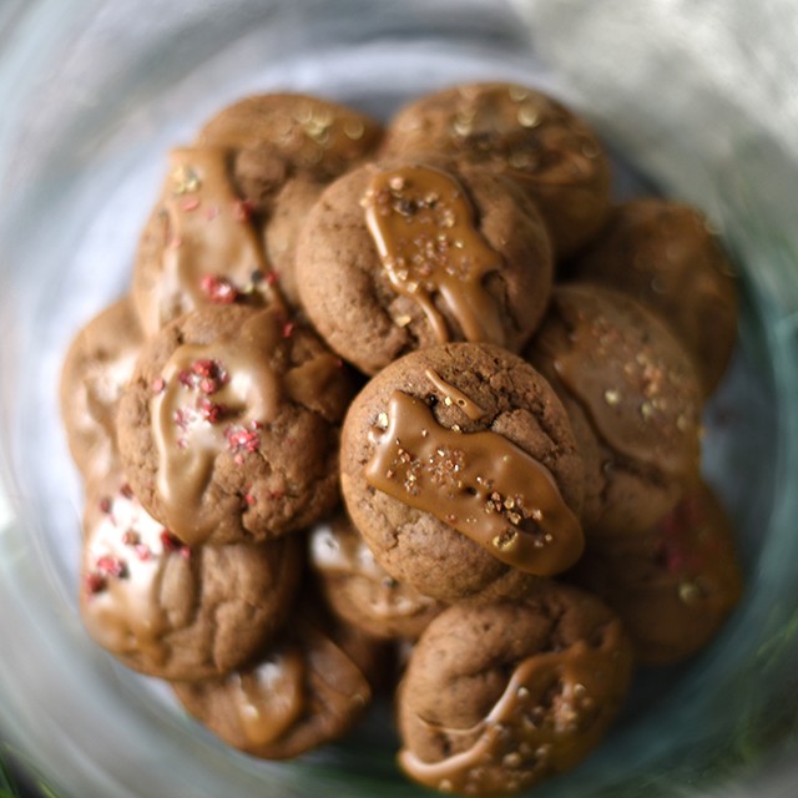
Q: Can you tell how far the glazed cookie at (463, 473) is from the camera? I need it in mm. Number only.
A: 261
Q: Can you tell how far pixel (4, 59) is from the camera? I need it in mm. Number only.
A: 334
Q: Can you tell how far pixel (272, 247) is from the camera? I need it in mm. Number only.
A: 297
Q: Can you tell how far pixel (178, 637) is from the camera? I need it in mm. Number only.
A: 302
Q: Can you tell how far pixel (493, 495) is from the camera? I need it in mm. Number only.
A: 260
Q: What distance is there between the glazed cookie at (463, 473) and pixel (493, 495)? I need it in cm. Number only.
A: 0.8
